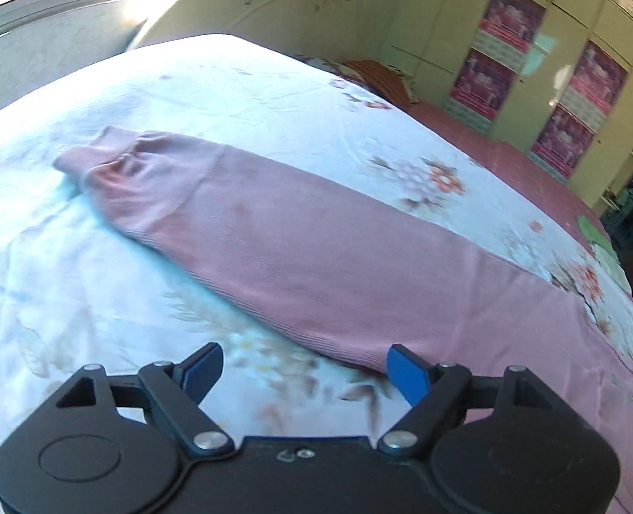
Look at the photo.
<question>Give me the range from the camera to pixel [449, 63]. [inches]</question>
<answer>76.3 inches</answer>
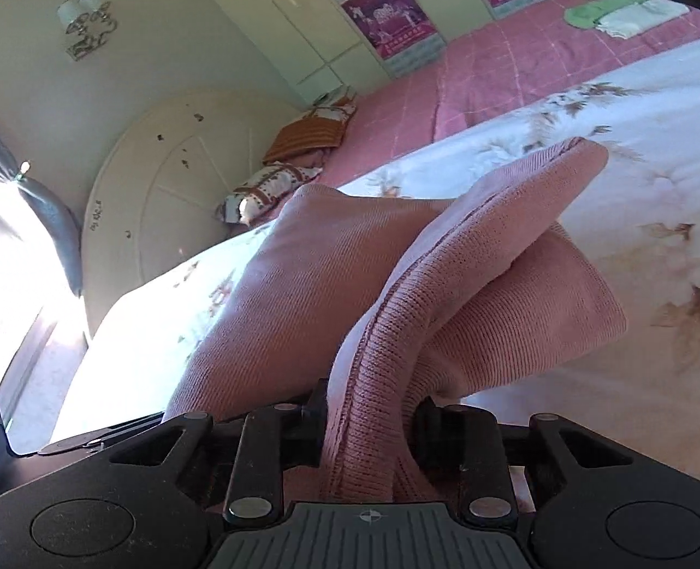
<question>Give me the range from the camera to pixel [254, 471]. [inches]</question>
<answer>2.6 inches</answer>
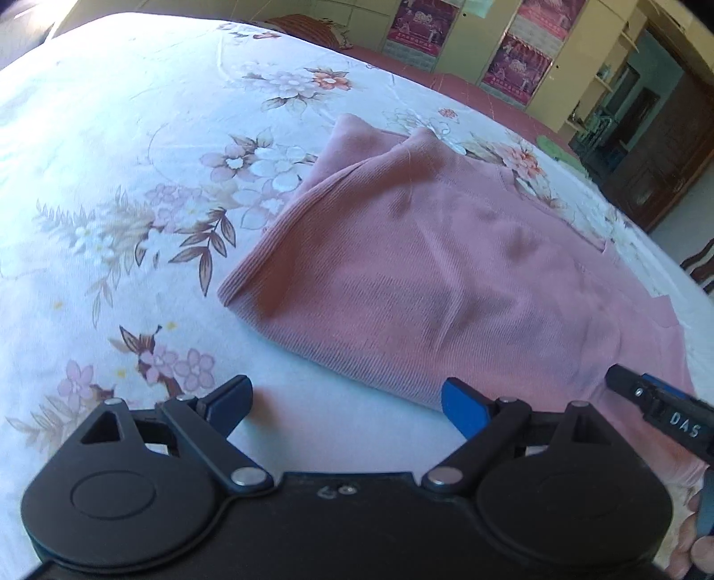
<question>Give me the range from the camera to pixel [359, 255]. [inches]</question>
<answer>8.2 inches</answer>
